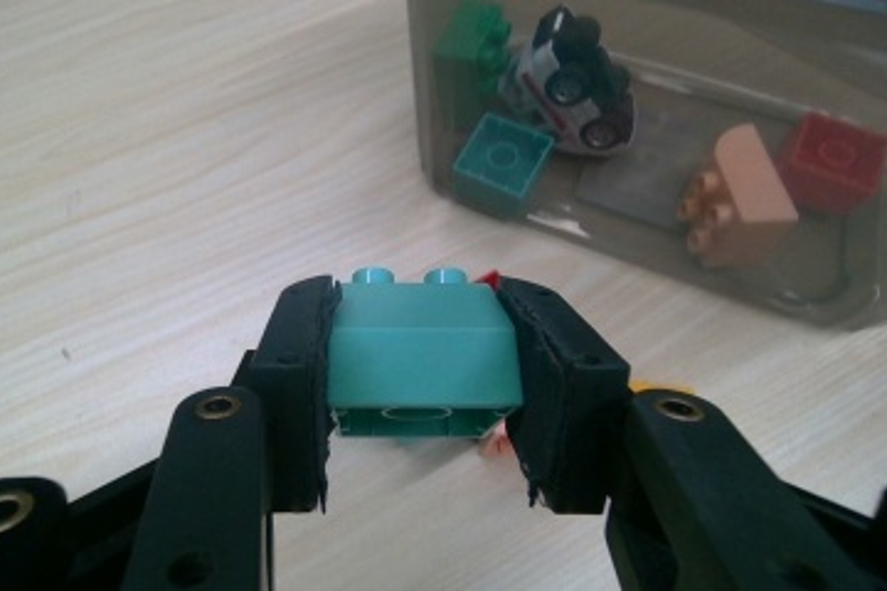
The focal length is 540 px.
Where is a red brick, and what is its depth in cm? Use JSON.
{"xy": [834, 158], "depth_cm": 21.8}
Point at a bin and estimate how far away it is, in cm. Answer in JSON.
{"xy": [634, 252], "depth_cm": 22.7}
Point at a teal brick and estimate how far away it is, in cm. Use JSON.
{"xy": [420, 358], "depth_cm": 9.2}
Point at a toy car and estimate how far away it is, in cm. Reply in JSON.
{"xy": [575, 77], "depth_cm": 21.7}
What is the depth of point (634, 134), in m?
0.258
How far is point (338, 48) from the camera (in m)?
0.306
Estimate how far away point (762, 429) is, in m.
0.192
